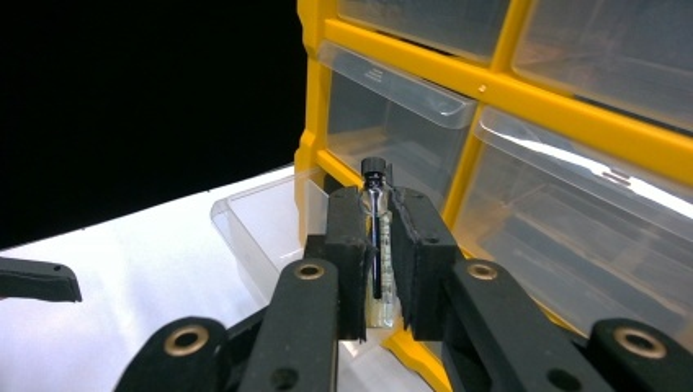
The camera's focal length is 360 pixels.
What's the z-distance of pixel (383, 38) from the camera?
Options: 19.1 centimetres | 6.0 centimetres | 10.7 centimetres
19.1 centimetres

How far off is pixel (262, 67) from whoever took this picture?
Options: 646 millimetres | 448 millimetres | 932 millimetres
932 millimetres

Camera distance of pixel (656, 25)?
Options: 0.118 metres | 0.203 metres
0.118 metres

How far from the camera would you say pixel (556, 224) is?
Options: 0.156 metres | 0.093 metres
0.156 metres

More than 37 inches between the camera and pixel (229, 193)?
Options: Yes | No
No

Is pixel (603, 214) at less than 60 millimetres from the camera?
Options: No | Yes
No

